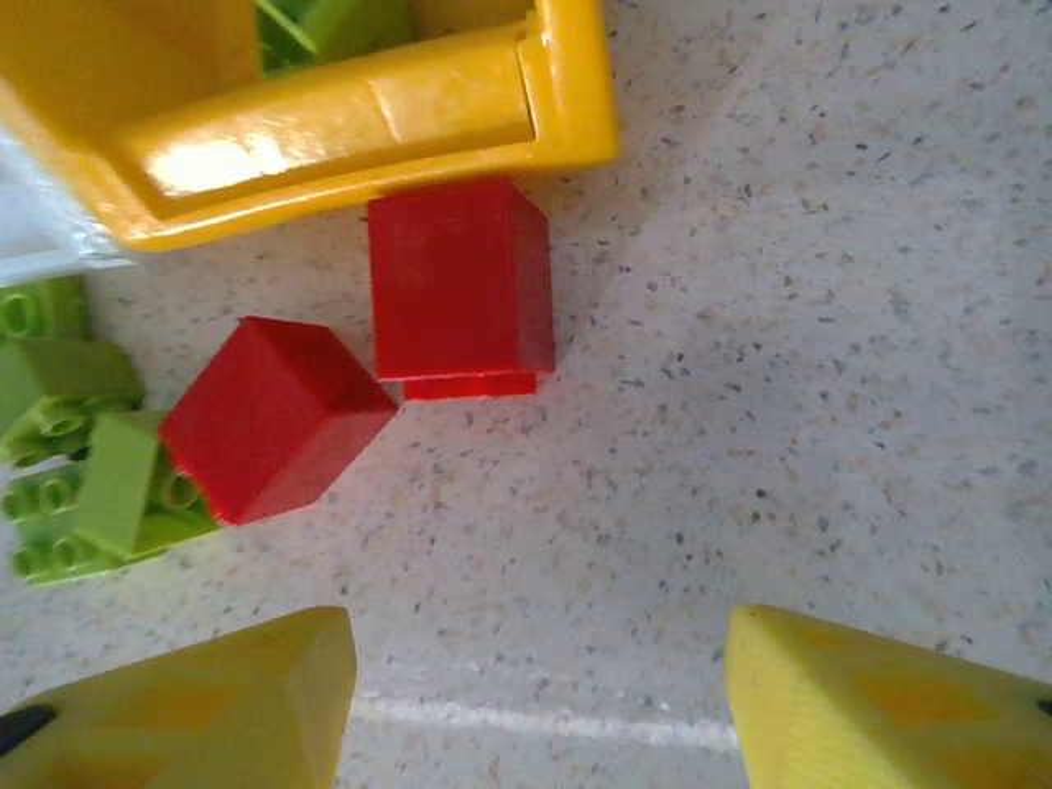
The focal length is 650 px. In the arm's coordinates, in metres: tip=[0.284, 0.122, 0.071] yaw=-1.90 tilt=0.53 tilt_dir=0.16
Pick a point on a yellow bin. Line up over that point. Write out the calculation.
Yellow bin: at (143, 99)
Where the gripper would land: (608, 546)
Gap right in the picture: about -0.106 m
Gap up in the picture: about 0.109 m
Picture right, in the arm's axes = (cos(yaw), sin(yaw)) = (cos(-1.90), sin(-1.90)) = (-0.323, -0.946)
Picture up, in the arm's axes = (-sin(yaw), cos(yaw)) = (0.946, -0.323)
Move = gap right * picture right + gap up * picture up = -0.106 * (-0.323, -0.946) + 0.109 * (0.946, -0.323) = (0.137, 0.065) m
New position = tip + move = (0.284, 0.122) + (0.137, 0.065) = (0.421, 0.187) m
Length of the move = sqrt(0.137^2 + 0.065^2) = 0.152 m
Lined up already (within 0.02 m)? 0.152 >= 0.02, so no
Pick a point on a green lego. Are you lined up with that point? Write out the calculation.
Green lego: at (59, 382)
Where the gripper would land: (608, 546)
Gap right in the picture: about -0.140 m
Gap up in the picture: about 0.041 m
Picture right, in the arm's axes = (cos(yaw), sin(yaw)) = (cos(-1.90), sin(-1.90)) = (-0.323, -0.946)
Picture up, in the arm's axes = (-sin(yaw), cos(yaw)) = (0.946, -0.323)
Move = gap right * picture right + gap up * picture up = -0.140 * (-0.323, -0.946) + 0.041 * (0.946, -0.323) = (0.084, 0.119) m
New position = tip + move = (0.284, 0.122) + (0.084, 0.119) = (0.368, 0.241) m
Length of the move = sqrt(0.084^2 + 0.119^2) = 0.146 m
Lined up (within 0.02 m)? 0.146 >= 0.02, so no
